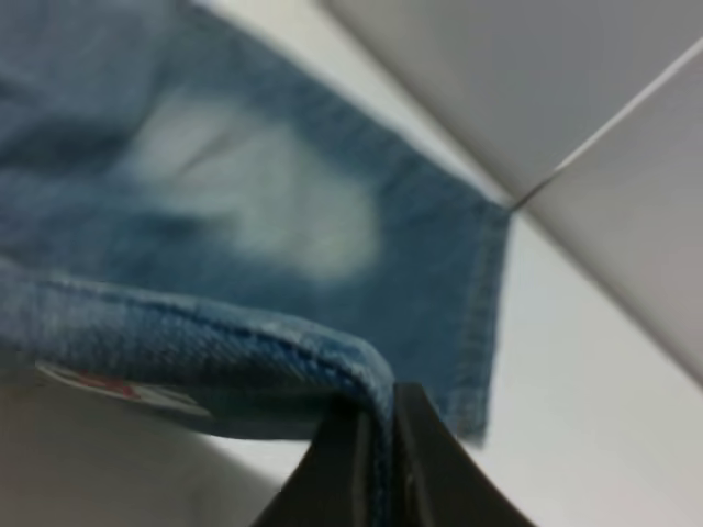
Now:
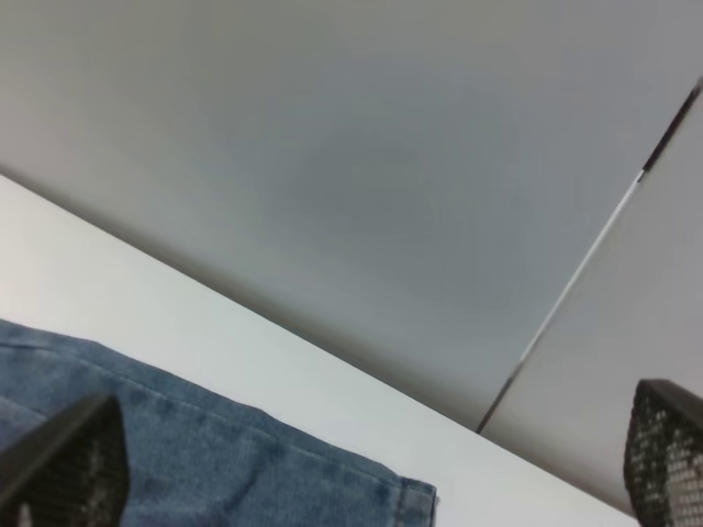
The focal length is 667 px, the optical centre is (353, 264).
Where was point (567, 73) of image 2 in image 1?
out of view
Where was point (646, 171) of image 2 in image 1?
out of view
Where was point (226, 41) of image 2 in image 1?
out of view
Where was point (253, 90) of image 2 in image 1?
out of view
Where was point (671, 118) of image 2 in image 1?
out of view
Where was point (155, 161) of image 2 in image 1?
out of view
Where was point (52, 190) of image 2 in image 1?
out of view
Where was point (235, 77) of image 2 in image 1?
out of view
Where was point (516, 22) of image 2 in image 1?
out of view
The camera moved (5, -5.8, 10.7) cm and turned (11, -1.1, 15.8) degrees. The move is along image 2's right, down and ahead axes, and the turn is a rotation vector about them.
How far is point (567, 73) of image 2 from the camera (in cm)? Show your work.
Match in image 1: out of view, so can't triangulate
Estimated depth ≈ 26.0 cm
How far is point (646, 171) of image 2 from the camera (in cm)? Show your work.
Match in image 1: out of view, so can't triangulate
Estimated depth ≈ 27.0 cm
